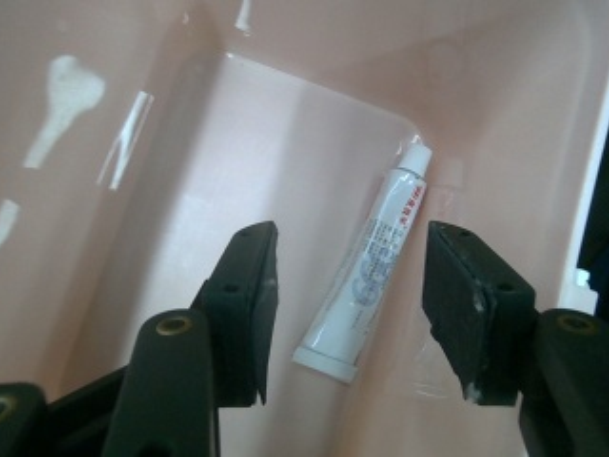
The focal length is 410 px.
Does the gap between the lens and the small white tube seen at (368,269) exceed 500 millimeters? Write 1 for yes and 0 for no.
0
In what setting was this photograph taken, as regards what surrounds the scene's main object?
Inside a pale pink plastic bin
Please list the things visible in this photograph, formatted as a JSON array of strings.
["white tube with a cap", "pale pink plastic bin", "black gripper jaws"]
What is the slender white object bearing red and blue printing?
A capped squeeze tube
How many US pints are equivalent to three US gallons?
24 pints
